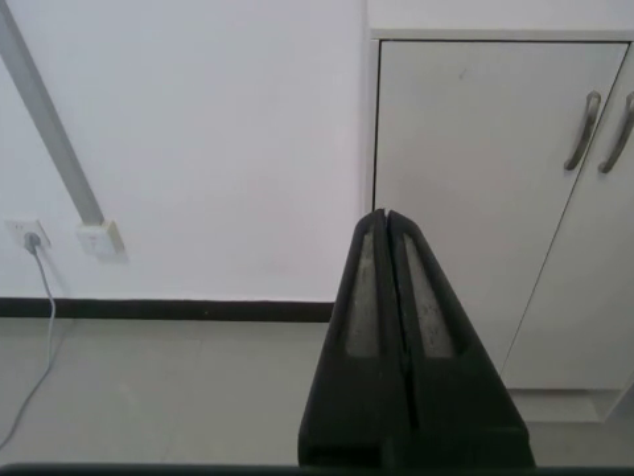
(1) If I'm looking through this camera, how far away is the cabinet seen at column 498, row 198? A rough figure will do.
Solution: It's about 48 cm away.
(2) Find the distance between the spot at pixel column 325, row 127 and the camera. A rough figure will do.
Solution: Roughly 72 cm from the viewpoint.
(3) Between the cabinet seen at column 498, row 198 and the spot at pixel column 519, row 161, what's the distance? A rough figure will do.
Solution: Around 5 cm.
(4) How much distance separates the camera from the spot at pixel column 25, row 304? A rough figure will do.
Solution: Somewhere near 105 cm.
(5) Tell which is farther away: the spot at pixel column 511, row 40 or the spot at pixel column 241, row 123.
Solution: The spot at pixel column 241, row 123 is the farther one.
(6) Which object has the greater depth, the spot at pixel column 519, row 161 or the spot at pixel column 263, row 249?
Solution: The spot at pixel column 263, row 249, it's more distant.
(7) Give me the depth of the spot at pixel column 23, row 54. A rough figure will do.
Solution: About 67 cm from the camera.
